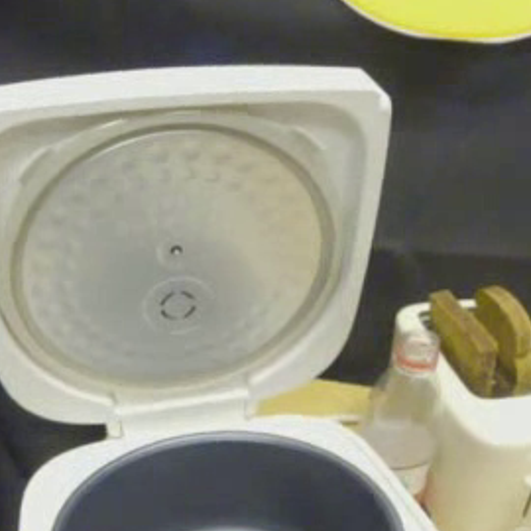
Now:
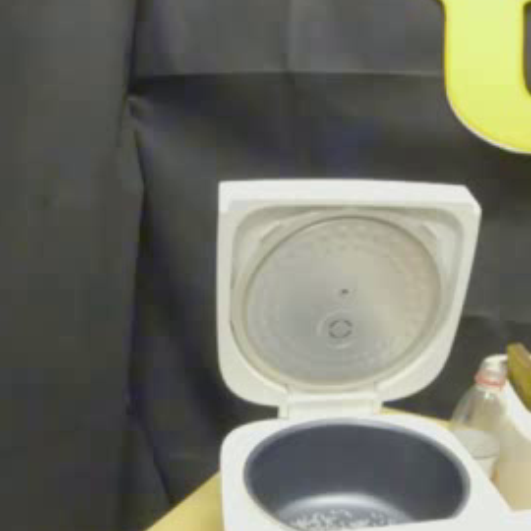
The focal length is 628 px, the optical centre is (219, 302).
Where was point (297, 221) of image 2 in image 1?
[81, 141]
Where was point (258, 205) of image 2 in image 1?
[10, 121]
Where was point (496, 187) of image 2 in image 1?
[398, 85]
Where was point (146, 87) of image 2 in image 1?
out of view
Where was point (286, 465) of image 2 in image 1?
[127, 511]
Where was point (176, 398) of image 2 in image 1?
hidden
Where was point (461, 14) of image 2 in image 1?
out of view
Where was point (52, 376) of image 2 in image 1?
out of view
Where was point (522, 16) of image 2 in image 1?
out of view
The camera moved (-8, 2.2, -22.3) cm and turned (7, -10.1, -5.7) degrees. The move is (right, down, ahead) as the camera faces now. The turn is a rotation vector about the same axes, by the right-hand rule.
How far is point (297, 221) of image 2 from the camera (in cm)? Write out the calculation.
Match in image 1: (81, 141)
Lens distortion: too large to triangulate
Depth ~ 55.4 cm
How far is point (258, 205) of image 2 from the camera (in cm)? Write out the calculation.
Match in image 1: (10, 121)
Lens distortion: too large to triangulate
Depth ~ 54.2 cm
